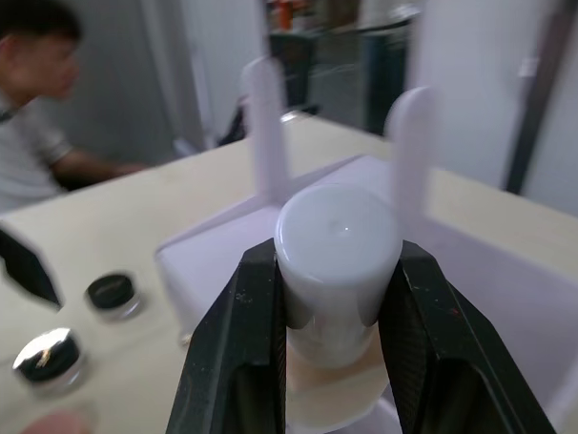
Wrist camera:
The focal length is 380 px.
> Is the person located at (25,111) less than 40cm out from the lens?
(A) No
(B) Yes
(A)
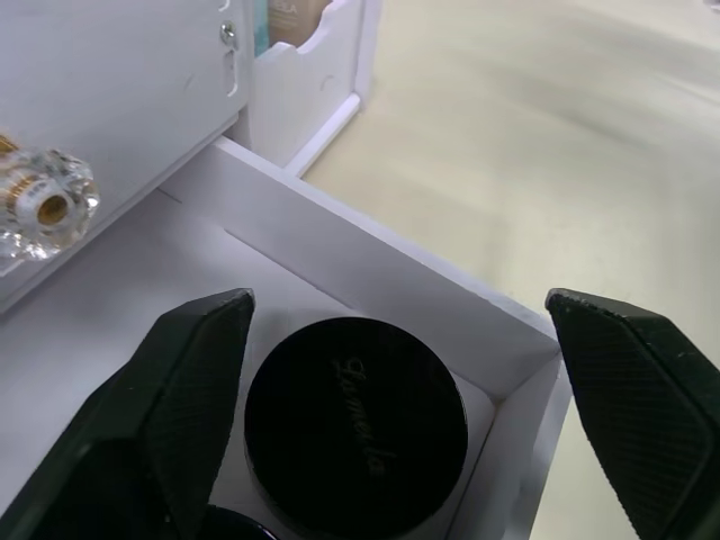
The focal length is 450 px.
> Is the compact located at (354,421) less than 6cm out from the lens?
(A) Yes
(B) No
(B)
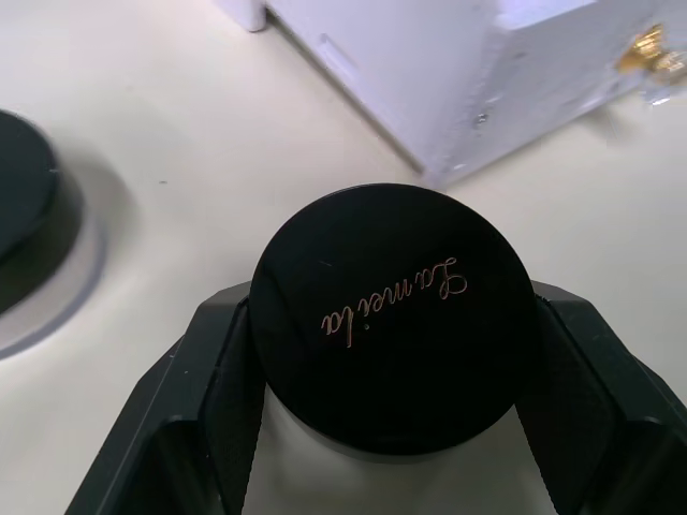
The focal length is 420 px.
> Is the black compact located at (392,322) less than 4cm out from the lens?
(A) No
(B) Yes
(A)
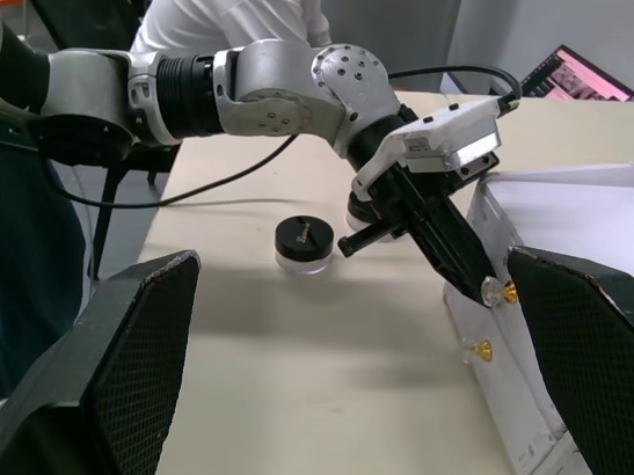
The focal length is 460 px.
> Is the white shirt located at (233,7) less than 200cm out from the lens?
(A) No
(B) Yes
(B)
